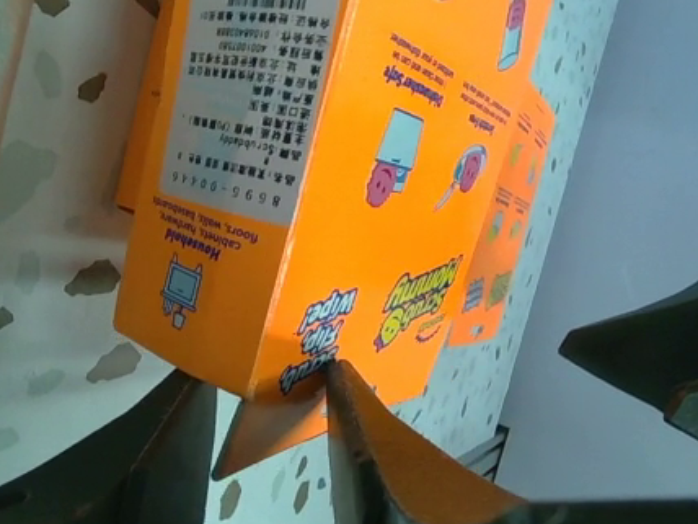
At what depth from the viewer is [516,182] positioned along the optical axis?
1.248 feet

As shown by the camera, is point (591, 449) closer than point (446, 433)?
No

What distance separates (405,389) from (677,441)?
61.7cm

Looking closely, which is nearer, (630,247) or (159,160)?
(159,160)

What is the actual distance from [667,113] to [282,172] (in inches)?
28.36

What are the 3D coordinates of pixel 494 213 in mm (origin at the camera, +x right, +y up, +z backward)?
(80, 27, -358)

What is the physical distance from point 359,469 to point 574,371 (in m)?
0.70

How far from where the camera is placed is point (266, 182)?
0.11 meters

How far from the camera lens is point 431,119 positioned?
0.470 feet

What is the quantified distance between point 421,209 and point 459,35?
0.132 feet

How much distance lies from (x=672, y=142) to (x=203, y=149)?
0.71m

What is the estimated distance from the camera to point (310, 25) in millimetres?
108

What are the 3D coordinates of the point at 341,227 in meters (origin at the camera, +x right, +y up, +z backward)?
(-0.002, 0.007, -0.126)

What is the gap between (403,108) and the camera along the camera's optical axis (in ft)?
0.43

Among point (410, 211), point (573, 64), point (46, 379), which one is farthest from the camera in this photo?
point (573, 64)

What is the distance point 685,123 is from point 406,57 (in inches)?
27.17

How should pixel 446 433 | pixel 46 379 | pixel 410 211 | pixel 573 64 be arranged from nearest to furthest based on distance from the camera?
pixel 410 211
pixel 46 379
pixel 446 433
pixel 573 64

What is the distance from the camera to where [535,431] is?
0.76 m

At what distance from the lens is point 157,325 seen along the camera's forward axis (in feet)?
0.41

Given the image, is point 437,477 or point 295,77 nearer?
point 437,477

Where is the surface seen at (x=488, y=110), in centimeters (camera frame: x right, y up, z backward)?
(3.7, 4.0, -17.1)

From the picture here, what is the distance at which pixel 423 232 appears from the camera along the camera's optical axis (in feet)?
0.53

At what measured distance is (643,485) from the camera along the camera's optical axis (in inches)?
27.58
